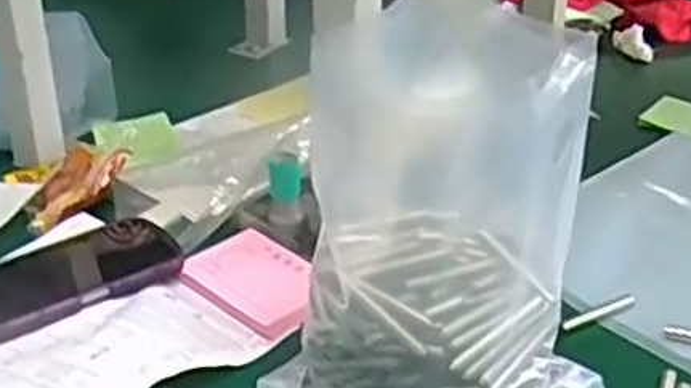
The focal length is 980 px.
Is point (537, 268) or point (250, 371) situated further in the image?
point (250, 371)

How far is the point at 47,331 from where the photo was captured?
0.59m

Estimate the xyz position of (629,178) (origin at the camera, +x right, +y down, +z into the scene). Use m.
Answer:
(0.221, -0.012, 0.764)

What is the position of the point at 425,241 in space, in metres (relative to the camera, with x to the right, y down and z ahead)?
(0.042, 0.025, 0.514)

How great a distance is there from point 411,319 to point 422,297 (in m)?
0.02

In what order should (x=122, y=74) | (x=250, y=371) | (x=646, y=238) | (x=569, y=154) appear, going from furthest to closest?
1. (x=122, y=74)
2. (x=646, y=238)
3. (x=250, y=371)
4. (x=569, y=154)

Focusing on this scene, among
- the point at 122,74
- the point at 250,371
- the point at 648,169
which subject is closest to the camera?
the point at 250,371

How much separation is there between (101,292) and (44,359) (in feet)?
0.23

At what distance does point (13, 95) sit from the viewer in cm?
78.7

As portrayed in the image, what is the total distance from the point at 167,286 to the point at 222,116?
29.5cm

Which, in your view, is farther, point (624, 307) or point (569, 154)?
point (624, 307)

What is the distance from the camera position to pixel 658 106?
2.908 feet

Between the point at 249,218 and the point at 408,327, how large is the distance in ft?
0.82

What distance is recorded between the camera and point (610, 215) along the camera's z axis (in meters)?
0.71

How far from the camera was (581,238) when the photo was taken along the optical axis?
68.6cm

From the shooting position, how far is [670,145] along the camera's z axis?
2.649ft

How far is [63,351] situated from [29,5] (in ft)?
1.03

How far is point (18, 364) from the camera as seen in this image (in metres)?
0.56

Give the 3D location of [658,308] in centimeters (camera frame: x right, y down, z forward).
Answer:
(19.7, 7.2, 61.6)

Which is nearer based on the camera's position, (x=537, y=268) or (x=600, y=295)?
(x=537, y=268)

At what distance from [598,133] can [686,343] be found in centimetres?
27.8

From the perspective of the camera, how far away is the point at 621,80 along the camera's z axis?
37.72 inches

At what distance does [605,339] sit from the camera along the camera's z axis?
1.935ft
